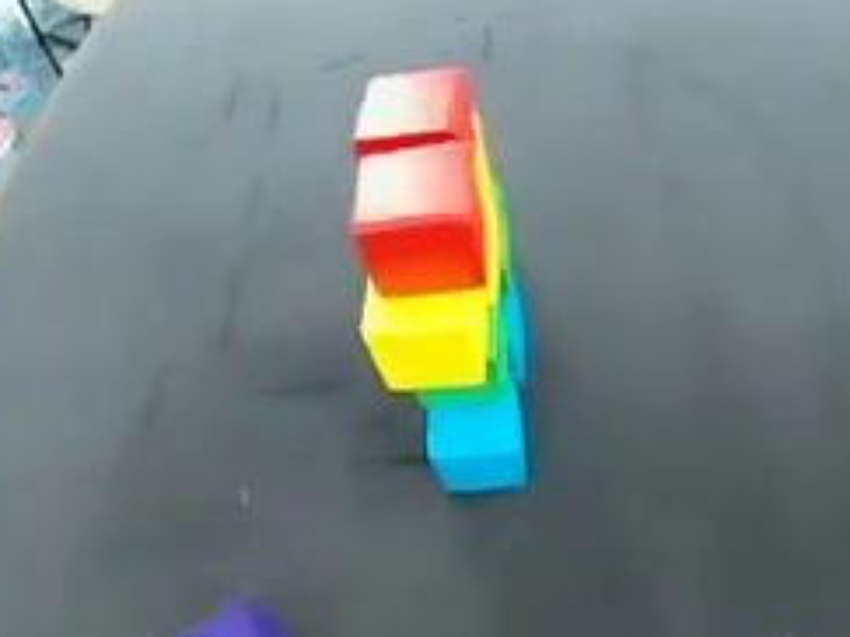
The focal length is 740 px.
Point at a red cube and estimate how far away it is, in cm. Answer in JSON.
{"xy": [421, 204], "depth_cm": 18.4}
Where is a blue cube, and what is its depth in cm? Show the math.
Pixel: (473, 435)
Opposite edges: (427, 446), (521, 437)
Size in pixels = √((521 - 427)² + (446 - 437)²) = 94 px
Physical size ≈ 3.2 cm
Distance from the camera = focal length × physical size / size in pixels = 740 × 3.2 / 94 = 25.2 cm
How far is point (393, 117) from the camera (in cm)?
20.3
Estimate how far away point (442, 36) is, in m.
0.421
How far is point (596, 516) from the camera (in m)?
0.259
